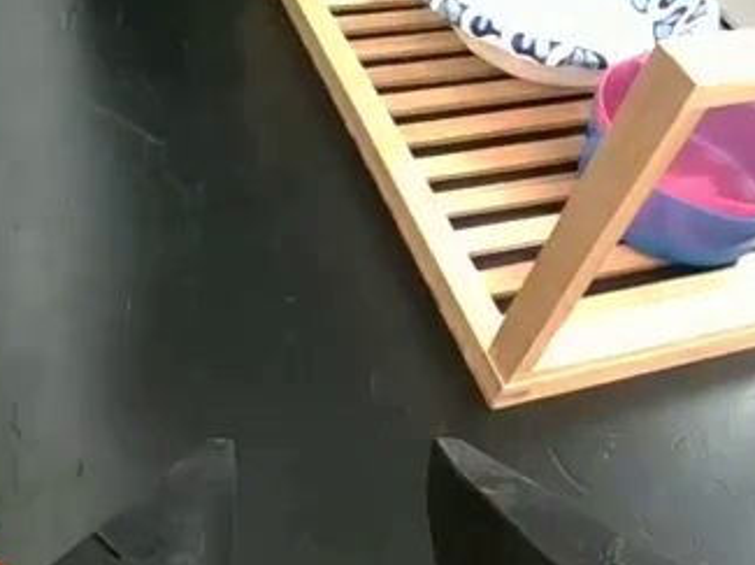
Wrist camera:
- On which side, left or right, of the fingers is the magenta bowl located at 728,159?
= right
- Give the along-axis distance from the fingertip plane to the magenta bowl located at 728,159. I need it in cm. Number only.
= 32.1
